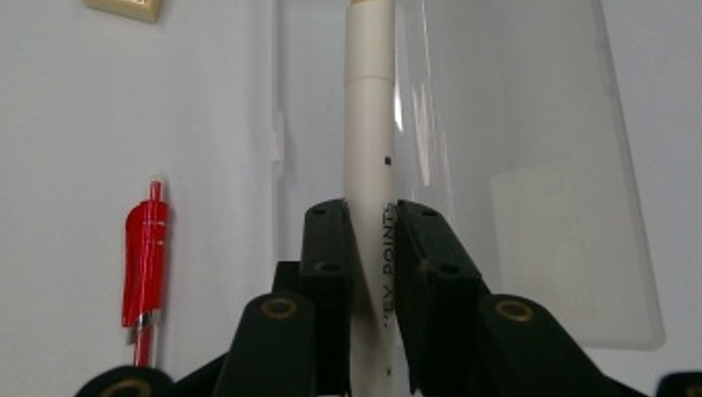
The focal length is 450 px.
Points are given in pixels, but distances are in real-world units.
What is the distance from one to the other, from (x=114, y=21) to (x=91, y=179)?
0.076 m

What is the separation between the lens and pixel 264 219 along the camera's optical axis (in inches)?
7.56

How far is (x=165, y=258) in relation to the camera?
179 mm

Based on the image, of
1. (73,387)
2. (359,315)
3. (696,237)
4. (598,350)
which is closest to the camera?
(359,315)

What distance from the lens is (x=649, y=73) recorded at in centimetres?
25.8

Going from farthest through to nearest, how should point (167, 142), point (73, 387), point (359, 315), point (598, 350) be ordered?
point (598, 350)
point (167, 142)
point (73, 387)
point (359, 315)

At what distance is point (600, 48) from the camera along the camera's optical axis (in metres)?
0.254

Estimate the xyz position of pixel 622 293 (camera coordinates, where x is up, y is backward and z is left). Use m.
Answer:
(-0.028, -0.135, -0.079)

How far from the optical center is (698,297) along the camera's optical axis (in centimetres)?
23.0

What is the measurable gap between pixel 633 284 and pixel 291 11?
0.183 metres

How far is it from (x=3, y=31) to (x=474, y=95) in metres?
0.220

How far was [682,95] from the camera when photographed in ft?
0.848

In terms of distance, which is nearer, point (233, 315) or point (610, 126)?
point (233, 315)

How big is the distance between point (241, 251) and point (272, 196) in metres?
0.028

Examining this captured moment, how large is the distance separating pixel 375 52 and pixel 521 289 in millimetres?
109

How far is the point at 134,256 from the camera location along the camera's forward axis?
16.9 centimetres

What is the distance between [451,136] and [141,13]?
0.155 meters

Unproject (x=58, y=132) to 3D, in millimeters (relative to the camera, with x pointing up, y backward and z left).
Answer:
(28, -182, 124)

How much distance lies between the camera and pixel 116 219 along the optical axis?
17.9cm

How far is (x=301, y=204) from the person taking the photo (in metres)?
0.197

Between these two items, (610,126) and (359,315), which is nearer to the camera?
(359,315)

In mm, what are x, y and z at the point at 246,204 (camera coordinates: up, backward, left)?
(-3, -192, 46)

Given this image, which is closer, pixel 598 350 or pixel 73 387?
pixel 73 387
